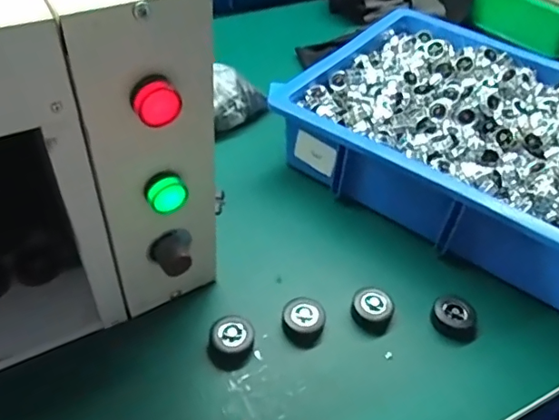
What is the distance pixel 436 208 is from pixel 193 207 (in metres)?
0.231

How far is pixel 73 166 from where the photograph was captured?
0.323m

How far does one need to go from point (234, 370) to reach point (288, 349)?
0.050m

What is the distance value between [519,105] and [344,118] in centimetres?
18.7

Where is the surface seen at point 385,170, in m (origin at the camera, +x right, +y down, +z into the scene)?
(0.101, -0.038, 0.498)

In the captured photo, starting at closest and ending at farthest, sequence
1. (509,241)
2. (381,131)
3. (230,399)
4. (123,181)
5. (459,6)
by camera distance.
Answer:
(123,181)
(230,399)
(509,241)
(381,131)
(459,6)

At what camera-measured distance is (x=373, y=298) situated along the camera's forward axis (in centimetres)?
46.9

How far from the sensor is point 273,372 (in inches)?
16.88

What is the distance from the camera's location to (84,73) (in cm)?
28.6

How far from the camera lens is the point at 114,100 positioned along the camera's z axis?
30.7cm

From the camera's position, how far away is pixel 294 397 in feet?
1.370

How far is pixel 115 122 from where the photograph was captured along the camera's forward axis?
316 mm

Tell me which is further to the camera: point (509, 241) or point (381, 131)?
point (381, 131)

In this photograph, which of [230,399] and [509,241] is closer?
[230,399]

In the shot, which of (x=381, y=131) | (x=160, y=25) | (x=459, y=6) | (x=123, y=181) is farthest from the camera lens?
(x=459, y=6)

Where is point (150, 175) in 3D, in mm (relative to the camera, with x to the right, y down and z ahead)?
(-90, -24, 359)

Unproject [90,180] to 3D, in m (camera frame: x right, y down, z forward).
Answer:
(-0.123, -0.019, 0.337)

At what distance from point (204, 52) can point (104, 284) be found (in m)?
0.204

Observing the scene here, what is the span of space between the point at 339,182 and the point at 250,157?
120 mm

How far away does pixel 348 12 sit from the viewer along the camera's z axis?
33.55 inches

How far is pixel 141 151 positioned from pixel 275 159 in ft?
0.939

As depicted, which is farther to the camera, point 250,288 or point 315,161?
point 315,161

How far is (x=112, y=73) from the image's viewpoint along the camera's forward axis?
0.296 meters
